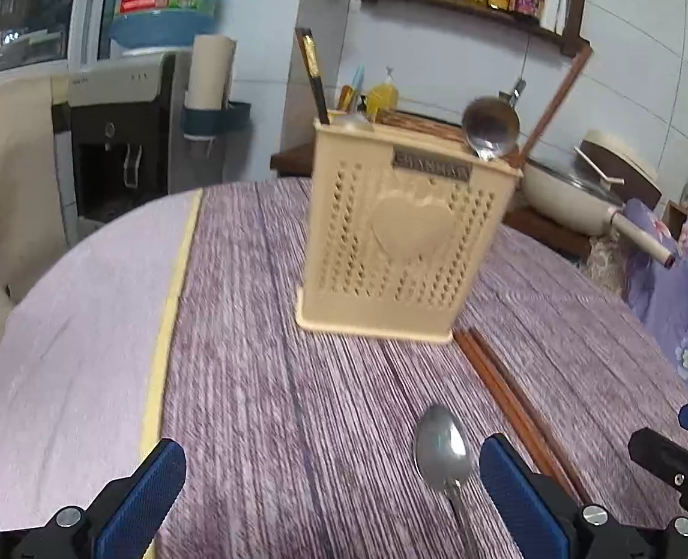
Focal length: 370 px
- Estimate the distance from the camera to the spot at [555, 149]. Give it in m.
- Somewhere near 1.044 m.
- For my depth test, please say which of the spot at [476, 260] and the spot at [609, 114] is the farther object.
- The spot at [609, 114] is the farther one.
- I'd like the distance from the camera to the spot at [52, 453]. Give it in m.
- That's 0.145 m.
